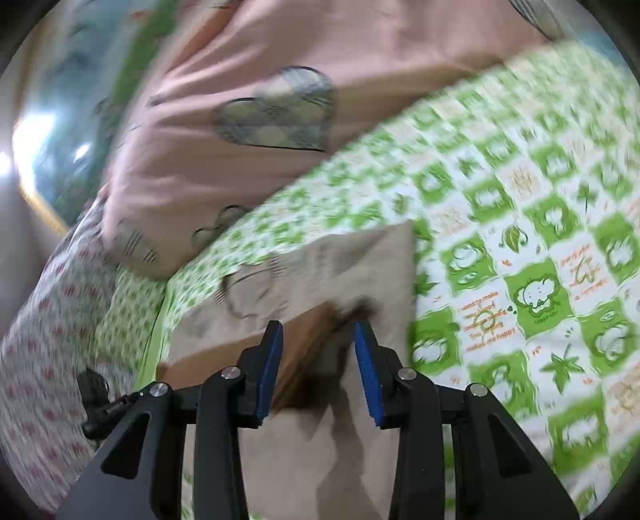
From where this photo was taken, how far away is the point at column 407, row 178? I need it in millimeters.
It's about 239 mm away.
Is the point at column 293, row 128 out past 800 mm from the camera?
No
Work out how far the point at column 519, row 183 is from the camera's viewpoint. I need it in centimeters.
The camera is 14.6 cm from the point at column 519, row 183.
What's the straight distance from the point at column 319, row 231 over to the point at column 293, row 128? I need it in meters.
~0.199 m
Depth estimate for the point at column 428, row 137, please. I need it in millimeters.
The camera is 263 mm from the point at column 428, row 137.
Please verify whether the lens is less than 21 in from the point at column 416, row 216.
Yes
